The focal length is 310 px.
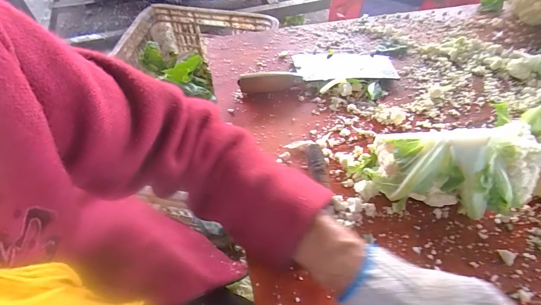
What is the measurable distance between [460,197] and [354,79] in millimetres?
243

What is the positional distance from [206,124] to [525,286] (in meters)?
0.370

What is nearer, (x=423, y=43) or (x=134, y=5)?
(x=423, y=43)

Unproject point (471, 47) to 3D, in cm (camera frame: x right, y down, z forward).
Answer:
(35.5, -18.6, 54.2)

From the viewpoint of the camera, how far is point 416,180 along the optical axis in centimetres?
31.5

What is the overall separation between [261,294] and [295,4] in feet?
3.359

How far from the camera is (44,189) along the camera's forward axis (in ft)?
0.524

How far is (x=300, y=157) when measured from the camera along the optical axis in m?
0.399

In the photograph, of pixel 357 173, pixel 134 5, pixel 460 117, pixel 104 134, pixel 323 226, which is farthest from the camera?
pixel 134 5

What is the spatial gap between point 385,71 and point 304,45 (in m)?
0.152

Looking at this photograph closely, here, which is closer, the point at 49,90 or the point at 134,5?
the point at 49,90

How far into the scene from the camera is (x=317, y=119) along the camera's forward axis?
0.457 metres

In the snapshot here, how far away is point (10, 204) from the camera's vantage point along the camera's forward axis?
145 millimetres

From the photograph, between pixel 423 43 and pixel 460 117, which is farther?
pixel 423 43

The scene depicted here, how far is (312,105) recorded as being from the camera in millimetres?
473

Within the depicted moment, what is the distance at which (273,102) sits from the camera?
0.477 metres

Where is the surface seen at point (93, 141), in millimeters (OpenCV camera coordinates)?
(-113, -7, 196)

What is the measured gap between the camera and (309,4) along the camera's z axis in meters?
1.068

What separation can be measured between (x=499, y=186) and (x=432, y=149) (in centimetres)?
6.8

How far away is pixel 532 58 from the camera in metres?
0.502

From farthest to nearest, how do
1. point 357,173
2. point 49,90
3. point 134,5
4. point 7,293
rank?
1. point 134,5
2. point 357,173
3. point 49,90
4. point 7,293

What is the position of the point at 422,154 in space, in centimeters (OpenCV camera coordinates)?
(15.4, 0.2, 31.1)

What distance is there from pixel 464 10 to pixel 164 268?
0.733 meters
